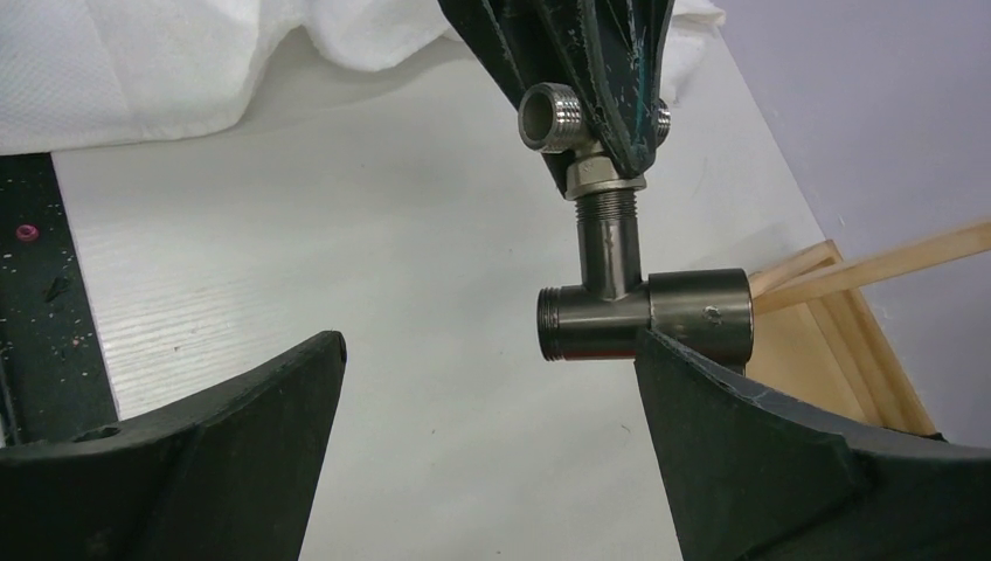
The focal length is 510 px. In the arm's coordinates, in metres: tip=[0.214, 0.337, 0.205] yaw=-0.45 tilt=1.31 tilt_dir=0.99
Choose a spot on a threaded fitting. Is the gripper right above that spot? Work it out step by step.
Threaded fitting: at (548, 300)
Spot straight below the gripper: (355, 417)
Gap right in the image ≈ 0.023 m
Gap up in the image ≈ 0.017 m
Image right, in the arm's axes = (cos(yaw), sin(yaw)) = (cos(-0.45), sin(-0.45)) = (0.900, -0.435)
Image up, in the arm's axes = (-sin(yaw), cos(yaw)) = (0.435, 0.900)
Move = gap right * image right + gap up * image up = 0.023 * (0.900, -0.435) + 0.017 * (0.435, 0.900) = (0.028, 0.005) m
New position = tip + move = (0.214, 0.337) + (0.028, 0.005) = (0.242, 0.342) m
Length of the move = sqrt(0.028^2 + 0.005^2) = 0.028 m
Lined up (within 0.02 m)? 0.028 >= 0.02, so no
